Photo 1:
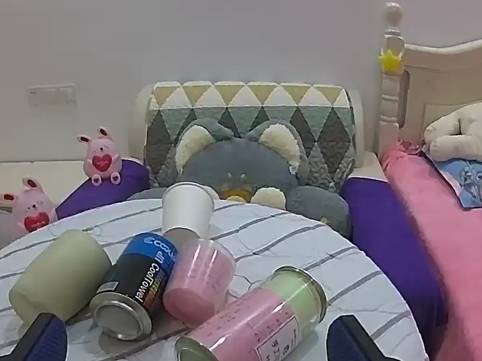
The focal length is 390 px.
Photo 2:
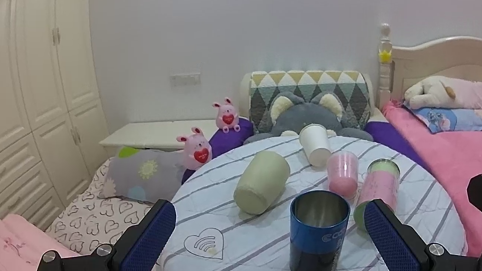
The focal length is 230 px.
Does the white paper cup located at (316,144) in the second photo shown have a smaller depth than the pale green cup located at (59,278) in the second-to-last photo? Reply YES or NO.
NO.
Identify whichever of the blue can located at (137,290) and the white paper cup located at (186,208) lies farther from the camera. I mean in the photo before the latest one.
The white paper cup.
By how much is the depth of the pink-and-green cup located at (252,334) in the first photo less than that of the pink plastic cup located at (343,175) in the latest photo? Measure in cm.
9.5 cm.
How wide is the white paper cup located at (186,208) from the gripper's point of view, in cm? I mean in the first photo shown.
Approx. 6.6 cm.
